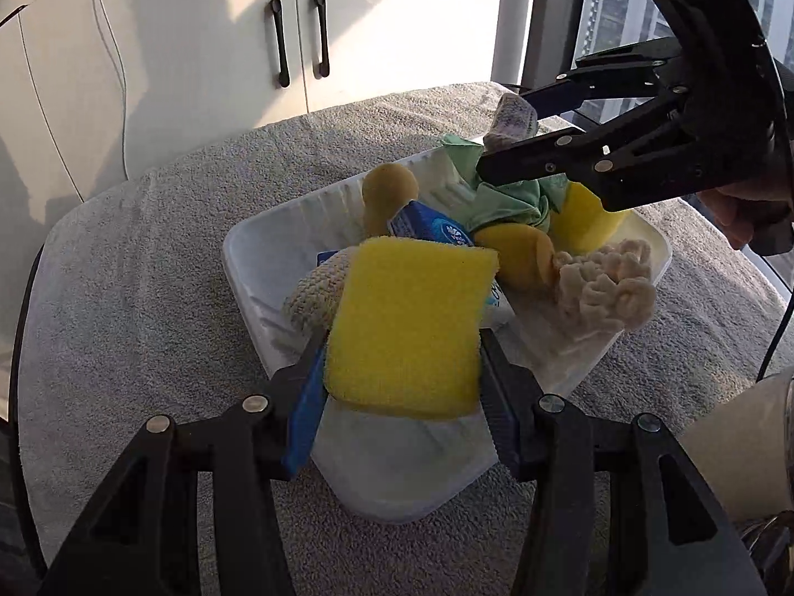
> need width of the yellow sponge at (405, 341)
about 4.9cm
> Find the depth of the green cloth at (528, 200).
about 21.2cm
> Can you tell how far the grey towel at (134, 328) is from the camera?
about 17.9cm
